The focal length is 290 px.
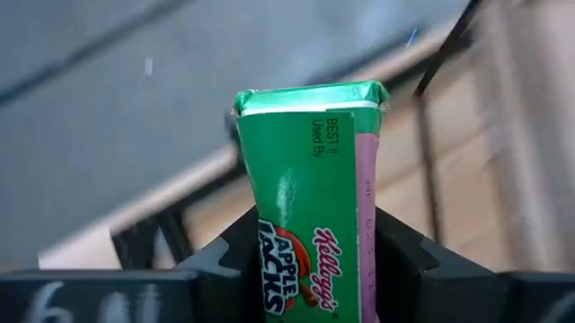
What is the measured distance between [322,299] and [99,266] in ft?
1.232

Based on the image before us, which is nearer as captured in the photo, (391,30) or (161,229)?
(161,229)

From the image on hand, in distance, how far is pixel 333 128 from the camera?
0.064m

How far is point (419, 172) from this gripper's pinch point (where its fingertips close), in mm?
266

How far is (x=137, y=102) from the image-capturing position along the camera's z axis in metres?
1.330

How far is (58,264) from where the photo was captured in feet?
1.198

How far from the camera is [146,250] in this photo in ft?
1.076

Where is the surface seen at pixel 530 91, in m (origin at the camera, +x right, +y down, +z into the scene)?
(0.292, -0.089, 0.349)

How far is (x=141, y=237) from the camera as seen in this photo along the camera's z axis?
1.104 ft

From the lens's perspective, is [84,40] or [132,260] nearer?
[132,260]

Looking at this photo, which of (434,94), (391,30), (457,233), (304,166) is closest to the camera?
(304,166)

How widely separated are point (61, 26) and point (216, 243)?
1852mm

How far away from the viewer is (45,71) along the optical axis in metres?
1.442

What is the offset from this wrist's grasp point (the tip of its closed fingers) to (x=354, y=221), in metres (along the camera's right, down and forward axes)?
(0.005, -0.006, -0.044)

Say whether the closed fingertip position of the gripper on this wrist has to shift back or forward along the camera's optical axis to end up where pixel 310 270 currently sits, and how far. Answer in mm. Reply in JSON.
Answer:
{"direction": "back", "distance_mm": 43}

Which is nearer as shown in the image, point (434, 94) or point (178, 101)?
point (434, 94)

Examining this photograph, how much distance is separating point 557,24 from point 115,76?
1.569m

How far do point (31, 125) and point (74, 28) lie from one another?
20.05 inches

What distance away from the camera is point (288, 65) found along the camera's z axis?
4.116 feet

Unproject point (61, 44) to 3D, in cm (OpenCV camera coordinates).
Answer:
(-109.4, -57.7, 138.2)

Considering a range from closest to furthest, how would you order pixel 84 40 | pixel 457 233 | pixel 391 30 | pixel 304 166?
1. pixel 304 166
2. pixel 457 233
3. pixel 391 30
4. pixel 84 40

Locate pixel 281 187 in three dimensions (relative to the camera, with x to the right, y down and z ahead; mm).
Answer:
(-2, 5, 67)

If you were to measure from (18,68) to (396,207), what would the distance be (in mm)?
1931

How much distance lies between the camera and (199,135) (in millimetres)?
1264

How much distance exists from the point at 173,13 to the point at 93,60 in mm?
459

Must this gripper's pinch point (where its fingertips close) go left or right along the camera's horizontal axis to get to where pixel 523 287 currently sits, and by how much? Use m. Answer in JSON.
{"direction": "right", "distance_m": 0.021}

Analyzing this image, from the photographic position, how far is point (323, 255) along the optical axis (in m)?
0.066
